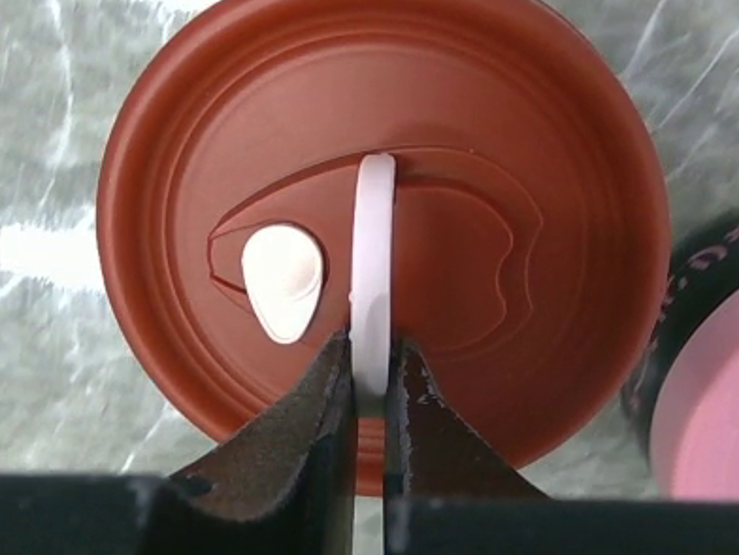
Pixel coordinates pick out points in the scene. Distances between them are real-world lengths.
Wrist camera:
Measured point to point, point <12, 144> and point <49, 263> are 1.6 inches apart.
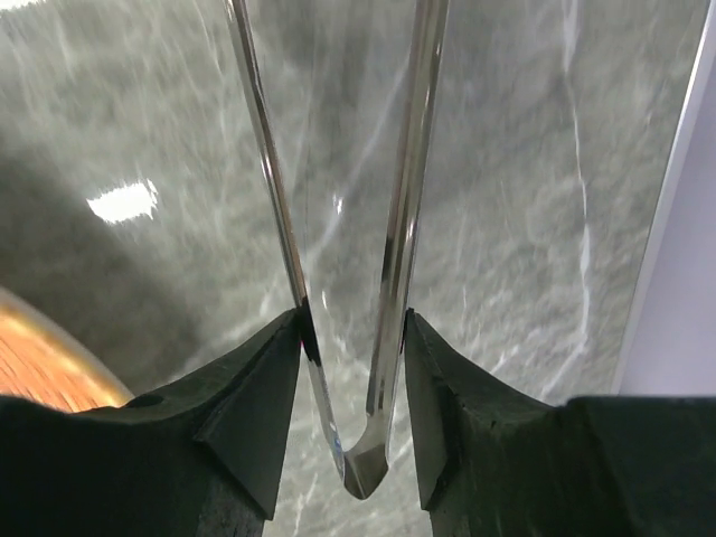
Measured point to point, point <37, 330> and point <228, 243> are 2.5 inches apart.
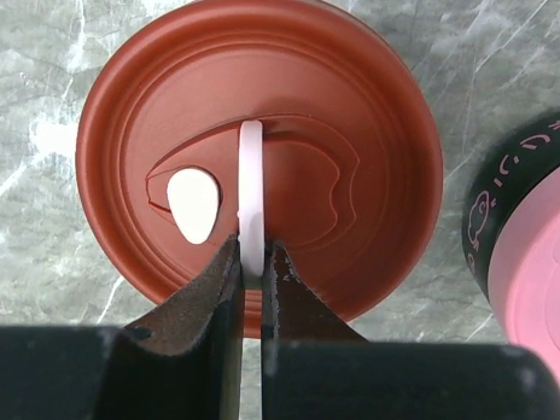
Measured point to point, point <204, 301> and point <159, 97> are 2.7 inches apart.
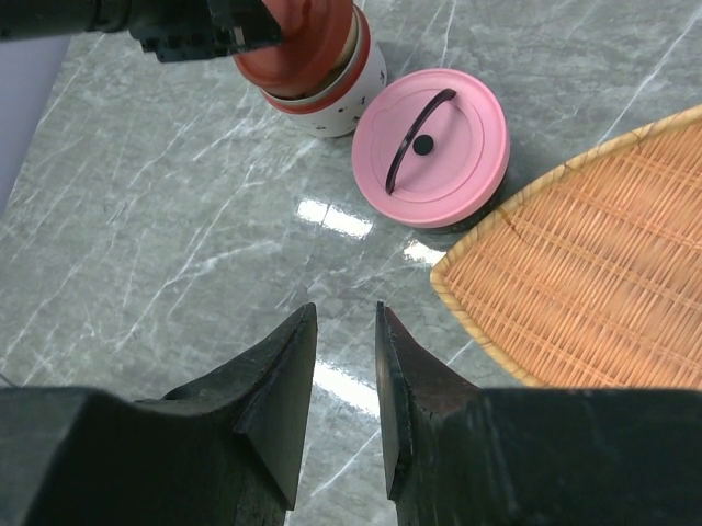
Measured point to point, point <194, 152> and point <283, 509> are 19.4 inches apart.
